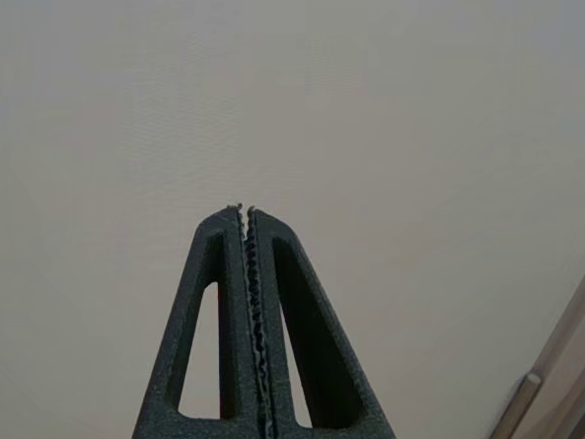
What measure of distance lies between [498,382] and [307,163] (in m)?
0.340

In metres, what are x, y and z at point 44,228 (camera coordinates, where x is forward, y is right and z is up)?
(0.506, -0.206, -0.007)

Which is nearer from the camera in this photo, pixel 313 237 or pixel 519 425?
pixel 313 237

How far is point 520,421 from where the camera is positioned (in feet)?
2.320

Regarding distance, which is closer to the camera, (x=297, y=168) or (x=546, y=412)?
(x=297, y=168)

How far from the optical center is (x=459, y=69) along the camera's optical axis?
0.494 metres

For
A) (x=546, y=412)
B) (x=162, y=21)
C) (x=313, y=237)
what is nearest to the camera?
(x=162, y=21)

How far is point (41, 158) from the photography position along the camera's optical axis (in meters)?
0.473

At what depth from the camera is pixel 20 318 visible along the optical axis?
1.807 feet

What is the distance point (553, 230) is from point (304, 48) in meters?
0.277

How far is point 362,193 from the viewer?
0.537 metres

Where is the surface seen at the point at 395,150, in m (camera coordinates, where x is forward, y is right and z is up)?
(0.520, 0.077, 0.053)

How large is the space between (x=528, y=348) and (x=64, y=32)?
521 millimetres

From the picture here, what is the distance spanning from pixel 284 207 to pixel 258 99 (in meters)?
0.098

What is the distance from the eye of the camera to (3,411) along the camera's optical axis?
2.006 ft

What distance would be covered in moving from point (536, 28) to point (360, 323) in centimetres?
28.4

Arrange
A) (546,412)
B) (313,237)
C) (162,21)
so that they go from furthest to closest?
1. (546,412)
2. (313,237)
3. (162,21)

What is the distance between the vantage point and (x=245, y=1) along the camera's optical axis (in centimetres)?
44.0

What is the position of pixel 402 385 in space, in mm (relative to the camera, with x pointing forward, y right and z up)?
(673, 111, -171)

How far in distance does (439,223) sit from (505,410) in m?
0.272

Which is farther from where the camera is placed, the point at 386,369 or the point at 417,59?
the point at 386,369

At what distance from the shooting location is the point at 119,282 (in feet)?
1.793

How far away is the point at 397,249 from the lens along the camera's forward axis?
0.575 m
